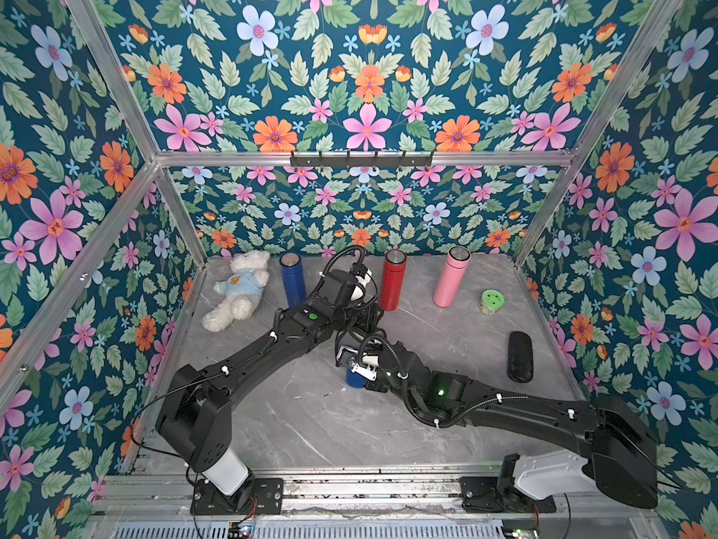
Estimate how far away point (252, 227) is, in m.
1.157
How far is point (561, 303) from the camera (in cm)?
104.3
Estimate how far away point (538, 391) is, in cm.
91.8
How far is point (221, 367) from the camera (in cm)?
47.3
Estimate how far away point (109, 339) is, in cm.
80.7
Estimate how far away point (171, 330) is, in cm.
108.6
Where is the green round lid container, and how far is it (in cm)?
(491, 300), 104.5 cm
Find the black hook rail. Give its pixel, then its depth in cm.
(320, 161), 93.6 cm
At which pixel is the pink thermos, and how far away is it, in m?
(458, 257), 0.933 m
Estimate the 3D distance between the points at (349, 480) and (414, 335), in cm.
45.9
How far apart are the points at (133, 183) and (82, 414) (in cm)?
56.3
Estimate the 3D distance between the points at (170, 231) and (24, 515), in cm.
76.4
